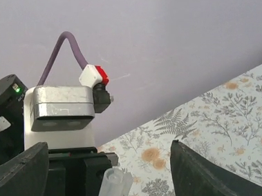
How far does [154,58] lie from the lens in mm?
730

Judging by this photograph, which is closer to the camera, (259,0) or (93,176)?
(93,176)

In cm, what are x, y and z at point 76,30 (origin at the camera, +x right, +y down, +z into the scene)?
(-12.7, -15.7, 63.7)

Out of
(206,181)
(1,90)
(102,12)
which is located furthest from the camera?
(102,12)

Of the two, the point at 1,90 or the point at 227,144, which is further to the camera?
the point at 227,144

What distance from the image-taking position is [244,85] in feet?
2.463

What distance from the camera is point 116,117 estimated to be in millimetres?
779

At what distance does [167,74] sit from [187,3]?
0.186 metres

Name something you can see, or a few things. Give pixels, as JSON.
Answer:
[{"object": "clear pen cap", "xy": [115, 190]}]

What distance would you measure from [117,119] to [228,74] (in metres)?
0.353

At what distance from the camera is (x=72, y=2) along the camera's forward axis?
1.991ft

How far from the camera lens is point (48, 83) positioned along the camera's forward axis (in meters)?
0.670

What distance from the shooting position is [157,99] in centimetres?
79.2

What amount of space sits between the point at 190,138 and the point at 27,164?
0.591 metres

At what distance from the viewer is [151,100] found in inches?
31.00

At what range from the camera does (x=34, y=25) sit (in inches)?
23.76

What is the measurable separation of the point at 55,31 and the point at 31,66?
0.103m

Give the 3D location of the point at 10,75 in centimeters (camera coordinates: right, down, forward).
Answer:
(-12.3, -2.3, 27.0)
